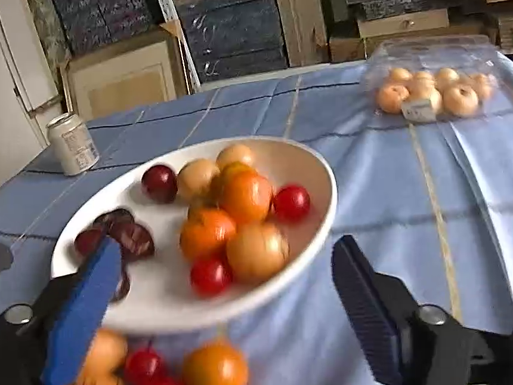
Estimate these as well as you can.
The answer for where the plate @ 162,304 is vertically in the image relative to the smaller tomato @ 291,202 is down.
To place the plate @ 162,304 at the smaller tomato @ 291,202, the robot would have to move it horizontally to the right in the image.
The plate @ 162,304 is the target; the vertical direction the orange tomato @ 205,234 needs to travel in the image is down.
